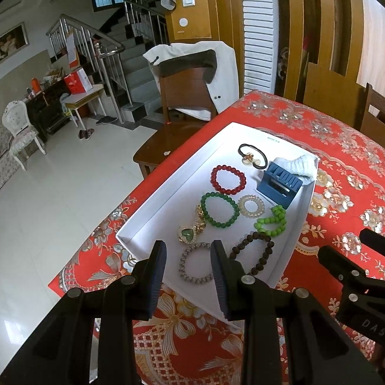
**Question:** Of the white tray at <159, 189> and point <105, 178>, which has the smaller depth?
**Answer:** The white tray at <159, 189>

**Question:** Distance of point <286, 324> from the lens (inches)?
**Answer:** About 2.2 in

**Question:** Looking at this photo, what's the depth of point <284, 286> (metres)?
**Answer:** About 0.201 m

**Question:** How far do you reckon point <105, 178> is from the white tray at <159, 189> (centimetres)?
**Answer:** About 139.1 cm

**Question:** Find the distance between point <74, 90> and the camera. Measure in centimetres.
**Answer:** About 190.0 cm

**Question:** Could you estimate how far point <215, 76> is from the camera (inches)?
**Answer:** About 33.1 in

